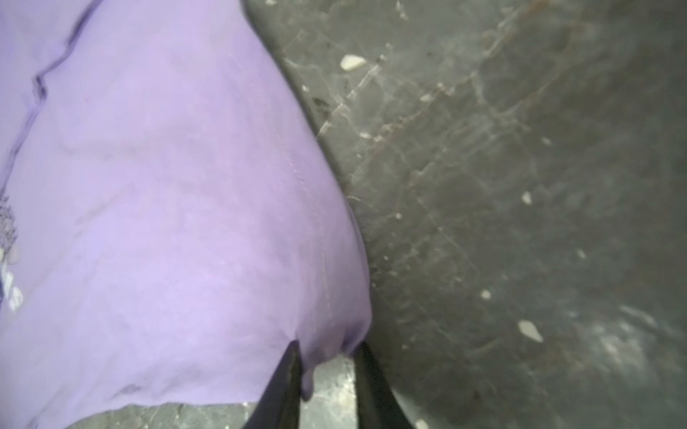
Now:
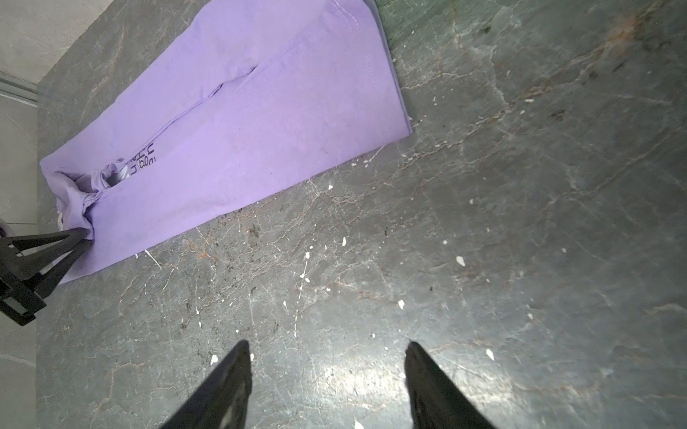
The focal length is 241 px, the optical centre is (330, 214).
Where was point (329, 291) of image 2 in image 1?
hidden
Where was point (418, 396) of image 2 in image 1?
on the gripper
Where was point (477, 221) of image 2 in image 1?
[550, 240]
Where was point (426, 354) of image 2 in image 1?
on the gripper
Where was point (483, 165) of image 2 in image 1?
[538, 113]
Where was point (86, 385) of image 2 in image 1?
out of view
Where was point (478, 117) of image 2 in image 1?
[502, 12]
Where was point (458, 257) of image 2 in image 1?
[523, 325]
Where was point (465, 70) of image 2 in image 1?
out of view
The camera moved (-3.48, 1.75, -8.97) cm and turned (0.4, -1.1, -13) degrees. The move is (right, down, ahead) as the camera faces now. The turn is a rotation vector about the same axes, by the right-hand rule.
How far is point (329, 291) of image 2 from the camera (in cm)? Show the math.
Match in image 1: hidden, so can't triangulate
Depth by eye: about 20.1 cm
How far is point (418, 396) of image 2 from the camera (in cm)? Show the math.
Match in image 1: it moves with the camera, so can't triangulate
Depth by eye: about 8.4 cm
